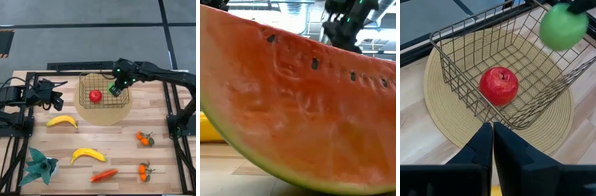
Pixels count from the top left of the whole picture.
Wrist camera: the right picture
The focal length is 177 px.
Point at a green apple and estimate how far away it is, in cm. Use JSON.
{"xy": [563, 27], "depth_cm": 29.0}
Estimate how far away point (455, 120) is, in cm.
36.5
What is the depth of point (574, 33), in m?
0.29
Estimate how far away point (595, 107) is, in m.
0.45
